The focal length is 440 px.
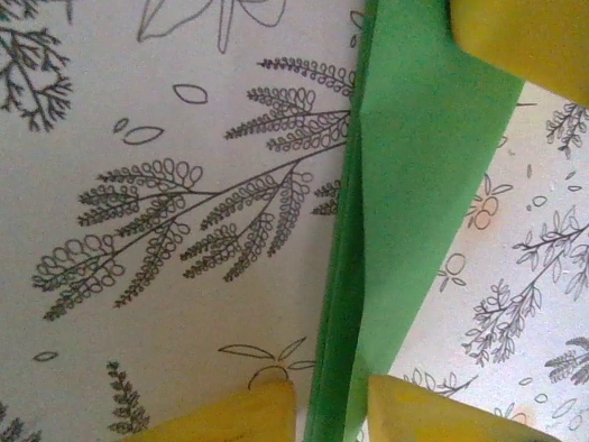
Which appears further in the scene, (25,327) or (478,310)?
(478,310)

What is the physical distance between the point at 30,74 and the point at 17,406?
5.2 cm

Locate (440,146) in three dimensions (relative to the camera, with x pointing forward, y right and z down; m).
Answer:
(0.094, 0.032, -0.016)

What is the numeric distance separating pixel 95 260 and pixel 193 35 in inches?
1.57

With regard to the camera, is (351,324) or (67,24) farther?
(351,324)

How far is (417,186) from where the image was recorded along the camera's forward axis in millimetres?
94

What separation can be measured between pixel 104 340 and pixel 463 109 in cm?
8.5

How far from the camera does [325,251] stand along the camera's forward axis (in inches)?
3.52

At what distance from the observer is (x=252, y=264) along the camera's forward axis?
0.084 metres

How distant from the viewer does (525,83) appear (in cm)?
10.2

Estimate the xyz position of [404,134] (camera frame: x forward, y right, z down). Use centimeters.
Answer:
(8.9, 2.3, -1.8)

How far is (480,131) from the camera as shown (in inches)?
3.85

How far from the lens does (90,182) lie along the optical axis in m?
0.071

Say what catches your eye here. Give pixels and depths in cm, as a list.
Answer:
- paper plane (421, 193): 9.4 cm

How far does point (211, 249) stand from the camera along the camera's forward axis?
0.263ft

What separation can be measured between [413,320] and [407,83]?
5.4 cm

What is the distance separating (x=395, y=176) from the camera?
9.1 centimetres

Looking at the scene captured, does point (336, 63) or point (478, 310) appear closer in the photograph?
point (336, 63)
